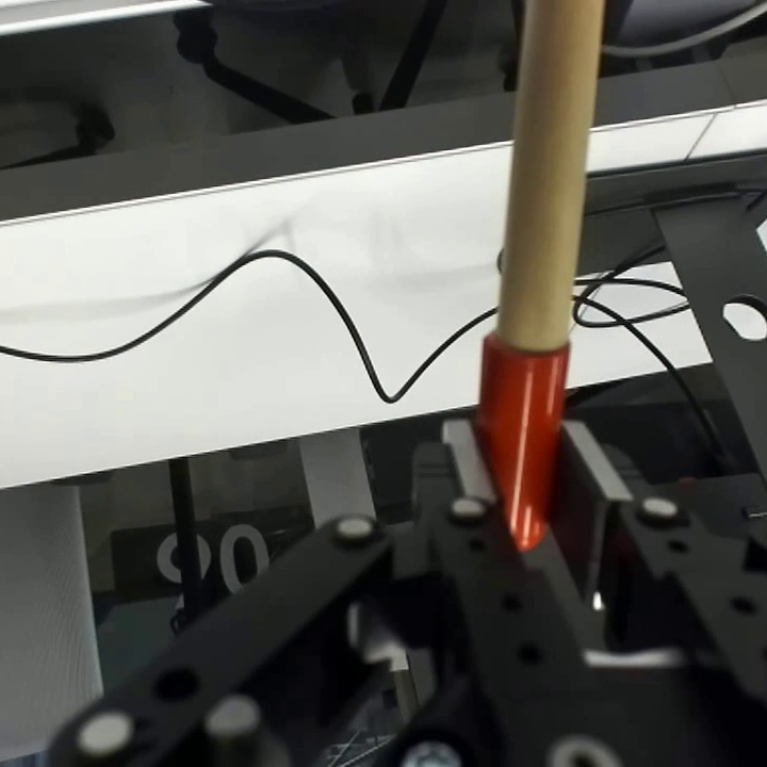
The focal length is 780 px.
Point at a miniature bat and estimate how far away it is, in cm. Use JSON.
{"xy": [541, 277], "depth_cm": 15.0}
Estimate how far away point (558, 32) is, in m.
0.144
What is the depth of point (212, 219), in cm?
57.6
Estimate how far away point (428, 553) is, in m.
0.124
